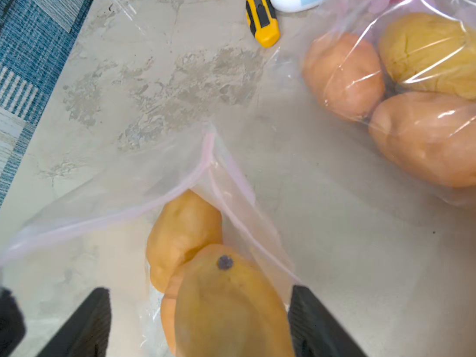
fingertip plane to the potato at (446, 139) (millimetres): 121
the potato at (446, 139) lateral side: right
